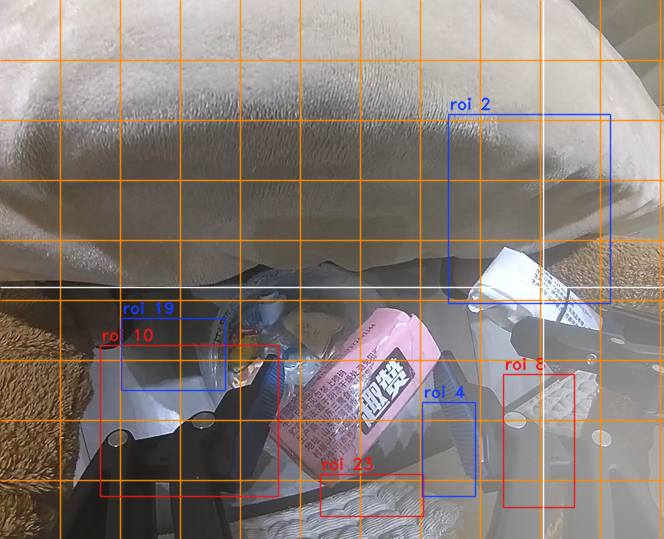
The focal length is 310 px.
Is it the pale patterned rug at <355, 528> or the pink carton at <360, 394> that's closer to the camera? the pink carton
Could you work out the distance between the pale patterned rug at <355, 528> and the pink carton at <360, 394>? 32.6 cm
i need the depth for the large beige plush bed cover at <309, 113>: 8.9 cm
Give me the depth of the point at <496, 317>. 12.6 cm
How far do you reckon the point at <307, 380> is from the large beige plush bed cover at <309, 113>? 44.5 cm
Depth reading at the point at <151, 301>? 45.5 cm
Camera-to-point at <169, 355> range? 44.5 cm
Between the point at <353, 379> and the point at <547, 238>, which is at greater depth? the point at <547, 238>
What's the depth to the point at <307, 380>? 47.3 cm
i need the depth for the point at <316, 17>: 7.7 cm
